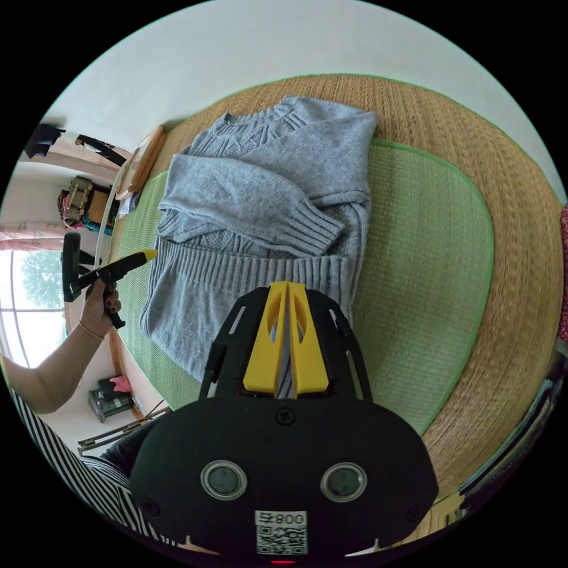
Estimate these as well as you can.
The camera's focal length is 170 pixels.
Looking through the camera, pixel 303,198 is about 167 millimetres away.
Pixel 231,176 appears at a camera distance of 213 millimetres.
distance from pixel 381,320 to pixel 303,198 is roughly 158 millimetres
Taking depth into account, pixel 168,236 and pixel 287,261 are 271 millimetres apart.
